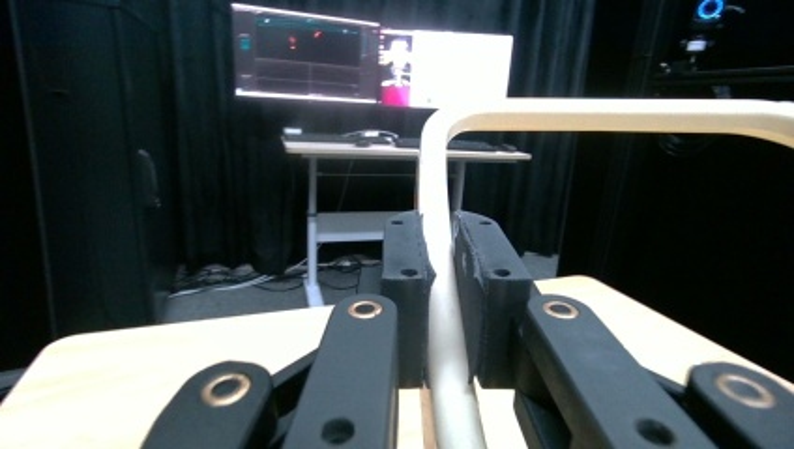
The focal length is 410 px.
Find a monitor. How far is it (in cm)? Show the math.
Location: (304, 53)
Edge pixels: (234, 49), (376, 57)
Size in the image = √((376 - 234)² + (57 - 49)²) = 142 px
Physical size ≈ 58.7 cm
Distance = focal length · physical size / size in the image = 410 · 58.7 / 142 = 169.5 cm
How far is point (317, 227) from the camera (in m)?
1.927
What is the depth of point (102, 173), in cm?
121.7
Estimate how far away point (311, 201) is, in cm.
179.5
